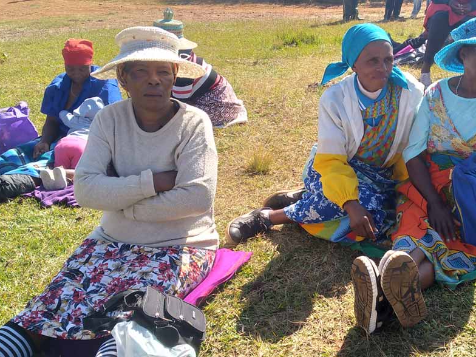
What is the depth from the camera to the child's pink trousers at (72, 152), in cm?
450.0
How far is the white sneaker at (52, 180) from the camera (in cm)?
434.4
